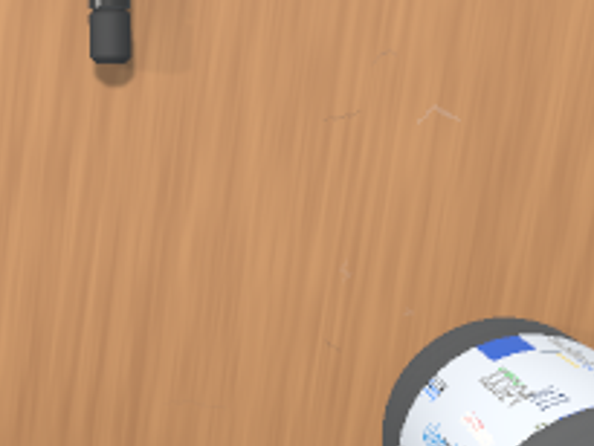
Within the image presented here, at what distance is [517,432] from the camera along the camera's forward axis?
142 millimetres

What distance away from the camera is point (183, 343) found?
18.9 centimetres

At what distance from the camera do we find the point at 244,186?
187mm

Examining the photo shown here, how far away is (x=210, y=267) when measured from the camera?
188 millimetres
